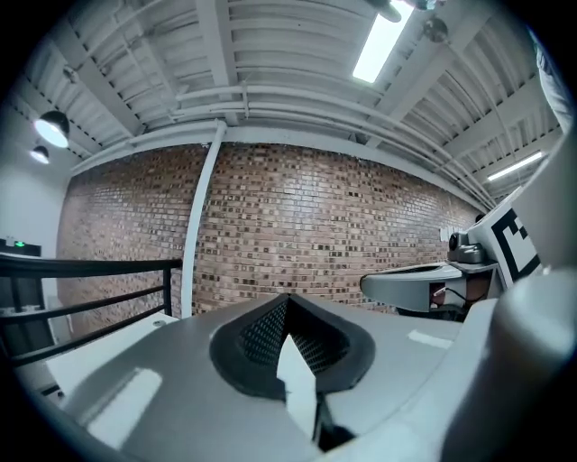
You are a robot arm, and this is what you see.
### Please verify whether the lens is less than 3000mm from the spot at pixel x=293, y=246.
Yes.

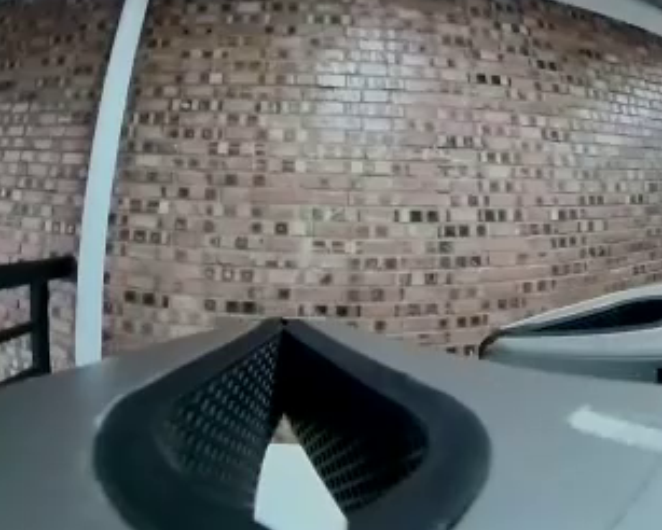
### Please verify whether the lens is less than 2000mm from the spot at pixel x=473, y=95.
Yes.

